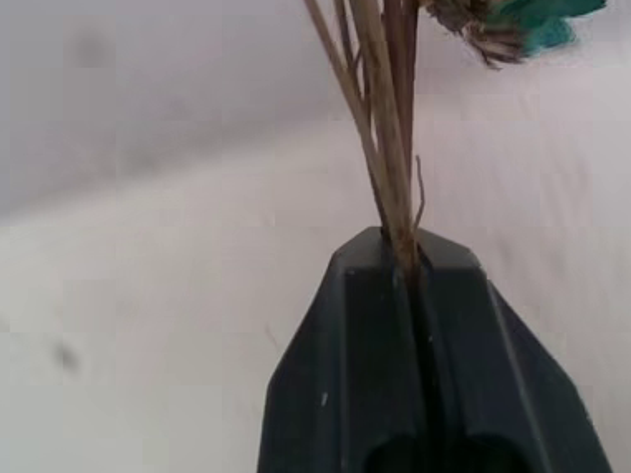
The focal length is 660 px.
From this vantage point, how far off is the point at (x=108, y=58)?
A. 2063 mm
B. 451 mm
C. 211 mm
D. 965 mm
C. 211 mm
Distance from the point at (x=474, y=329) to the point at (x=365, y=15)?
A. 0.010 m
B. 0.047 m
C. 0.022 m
B. 0.047 m
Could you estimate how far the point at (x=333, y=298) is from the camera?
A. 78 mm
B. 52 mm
A. 78 mm
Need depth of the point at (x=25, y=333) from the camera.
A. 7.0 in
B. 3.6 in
A. 7.0 in
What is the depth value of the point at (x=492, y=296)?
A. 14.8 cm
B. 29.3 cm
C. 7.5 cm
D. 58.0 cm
C. 7.5 cm
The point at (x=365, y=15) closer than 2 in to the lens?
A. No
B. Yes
A. No
